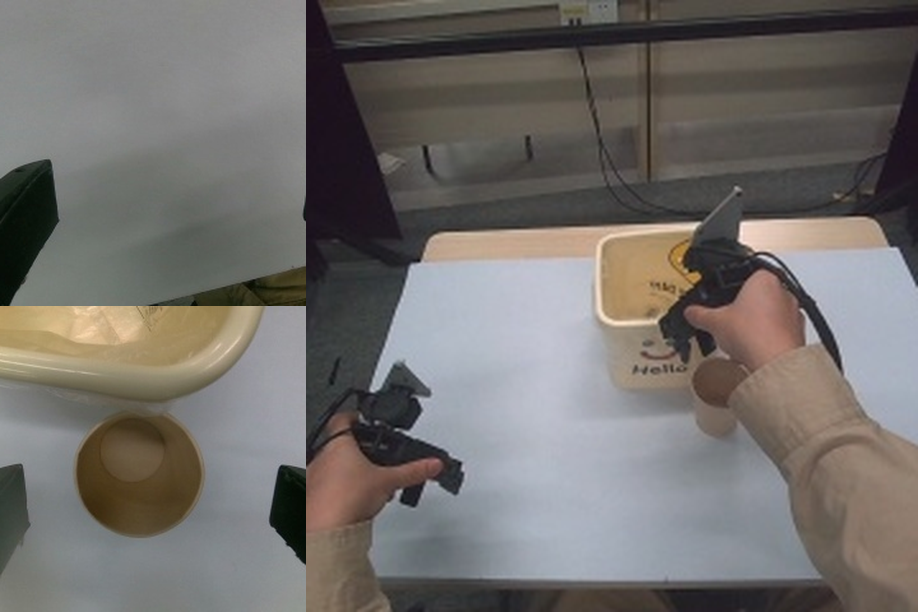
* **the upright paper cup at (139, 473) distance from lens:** 9.1 inches.
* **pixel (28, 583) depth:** 9.6 inches.
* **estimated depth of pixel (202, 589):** 10.4 inches.
